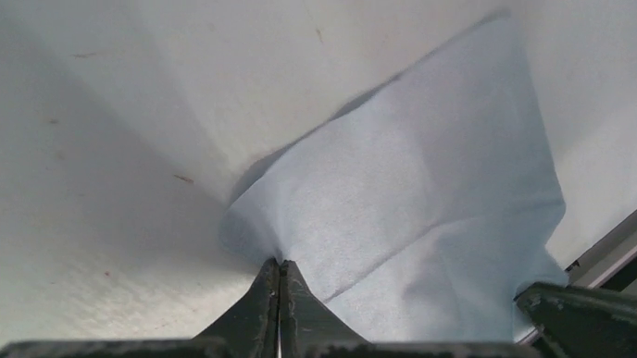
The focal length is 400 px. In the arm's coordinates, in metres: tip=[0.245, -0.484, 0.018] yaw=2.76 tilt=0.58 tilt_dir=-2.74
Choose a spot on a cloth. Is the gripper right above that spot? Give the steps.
Cloth: pixel (408, 205)
Going straight down, the gripper lands at: (279, 266)
Error right in the image ≈ 0.058 m
Error up in the image ≈ 0.015 m
Image right, in the arm's axes = (cos(yaw), sin(yaw)) = (cos(2.76), sin(2.76)) = (-0.928, 0.372)
Image up, in the arm's axes = (-sin(yaw), cos(yaw)) = (-0.372, -0.928)
Move = error right × image right + error up × image up = 0.058 × (-0.928, 0.372) + 0.015 × (-0.372, -0.928) = (-0.059, 0.008) m
Target = tip + move = (0.245, -0.484) + (-0.059, 0.008) = (0.186, -0.476) m
Distance to move = √((-0.059)² + 0.008²) = 0.060 m
Lined up (within 0.02 m)? 0.060 ≥ 0.02, so no
